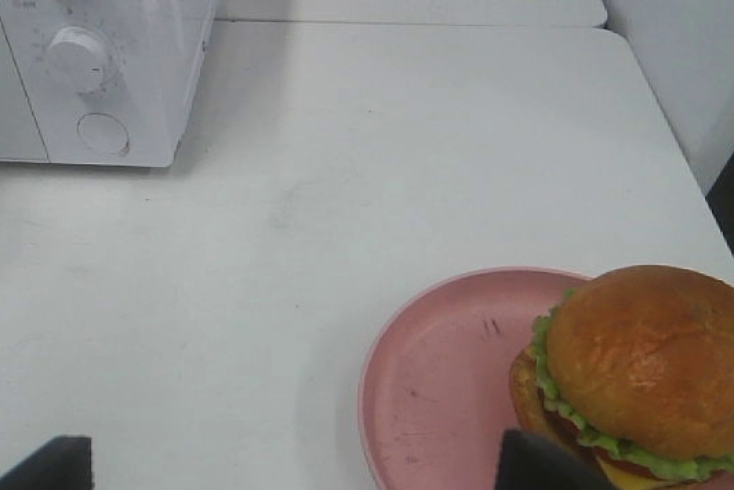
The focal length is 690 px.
Operator: How wide is the round button seen at x=101, y=134 from the gripper's point of view?
Robot: 3.5 centimeters
Operator: Which would the camera see as farther away: the round button seen at x=101, y=134 or the pink plate seen at x=432, y=427?
Robot: the round button
Operator: Estimate the real-world distance between the white table seen at x=266, y=276 and the round button seen at x=101, y=134.
Robot: 15.8 centimeters
Operator: Could you check which is nearer to the camera, the white table seen at x=266, y=276 or the burger seen at x=633, y=380?
Robot: the burger
